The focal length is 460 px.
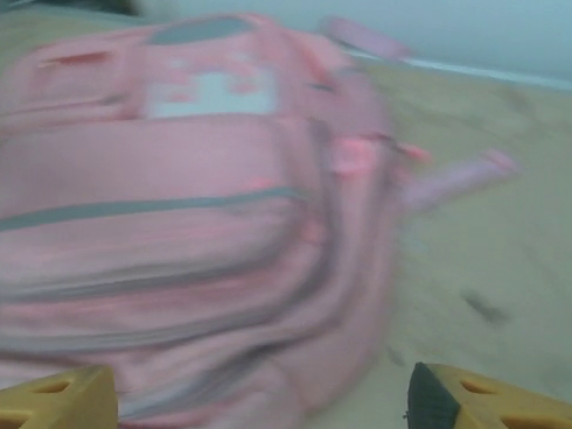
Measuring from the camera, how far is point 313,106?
0.392 meters

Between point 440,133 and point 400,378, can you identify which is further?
point 440,133

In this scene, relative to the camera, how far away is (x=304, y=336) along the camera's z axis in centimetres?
26.0

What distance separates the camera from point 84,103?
1.284 feet

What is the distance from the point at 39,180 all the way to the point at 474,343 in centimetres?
32.4

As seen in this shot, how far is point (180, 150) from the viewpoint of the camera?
1.083 ft

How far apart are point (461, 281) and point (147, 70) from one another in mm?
322

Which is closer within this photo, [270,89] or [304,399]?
[304,399]

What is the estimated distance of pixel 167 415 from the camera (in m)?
0.227

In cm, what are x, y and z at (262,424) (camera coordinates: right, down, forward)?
(-1.3, 11.2, 24.3)

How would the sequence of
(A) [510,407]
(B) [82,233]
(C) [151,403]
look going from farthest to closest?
(B) [82,233]
(C) [151,403]
(A) [510,407]

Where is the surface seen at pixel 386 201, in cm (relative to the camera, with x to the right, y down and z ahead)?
(8.0, -1.1, 37.4)

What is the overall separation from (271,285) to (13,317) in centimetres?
15.2

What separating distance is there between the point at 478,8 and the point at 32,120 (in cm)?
48.4

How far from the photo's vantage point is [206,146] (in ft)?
1.096

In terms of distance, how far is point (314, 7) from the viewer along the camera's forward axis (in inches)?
24.31

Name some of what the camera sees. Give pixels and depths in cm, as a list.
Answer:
- bag [171,212]: 29.2 cm

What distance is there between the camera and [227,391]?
0.233 metres
